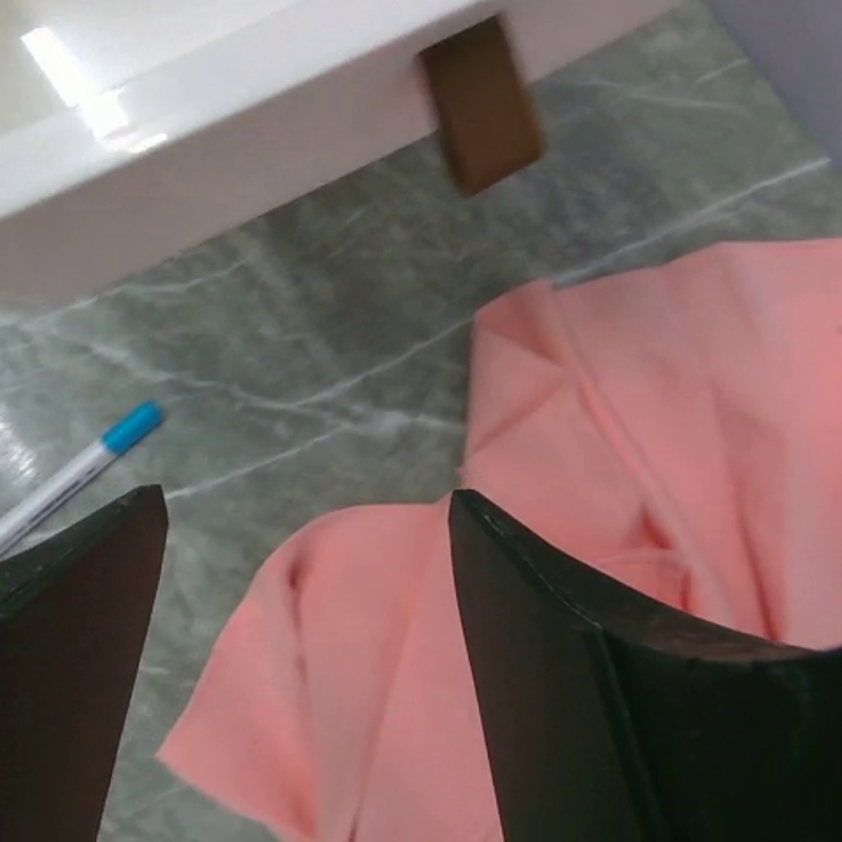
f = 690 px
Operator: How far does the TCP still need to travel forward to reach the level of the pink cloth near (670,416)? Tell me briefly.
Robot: Roughly 138 mm ahead of the tips.
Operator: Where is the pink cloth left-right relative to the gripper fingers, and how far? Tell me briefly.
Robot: From here, 175 mm right.
